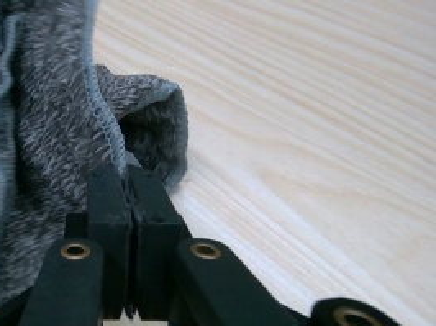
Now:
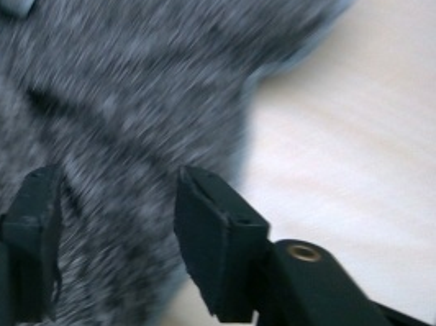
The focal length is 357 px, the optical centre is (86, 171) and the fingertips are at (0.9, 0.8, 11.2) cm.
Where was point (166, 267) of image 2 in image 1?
[166, 192]
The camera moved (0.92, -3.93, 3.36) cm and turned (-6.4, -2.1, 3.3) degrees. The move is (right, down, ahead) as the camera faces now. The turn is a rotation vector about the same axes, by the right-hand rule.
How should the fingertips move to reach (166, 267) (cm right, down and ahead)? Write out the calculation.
Match in image 1: (166, 192)
Lens distortion: small
Corrected for the turn = (166, 192) rotated by (6.4, 2.1, -3.3) degrees = (180, 147)
Parallax in y = 147 - 267 = -120 px
Pixels from centre = 147 - 171 = -24 px
Depth = (focal length * move down - pixels from centre * move ahead) / parallax = (357 * (-3.93) - (-24) * 3.36) / (-120) = (-1403.01 - (-80.64)) / (-120) = -1322.37 / (-120) = 11.0 cm
Right of the camera = (x - centre x) * depth / focal length = (166 - 86) * 11.0 / 357 = 2.5 cm
Down from the camera = (y - centre y) * depth / focal length = (267 - 171) * 11.0 / 357 = 3.0 cm
From the fingertips = (right, down, depth) - fingertips = (2.5, 3.0, 11.0) - (0.9, 0.8, 11.2) = (1.6, 2.2, -0.2) cm
Between the fingers? no
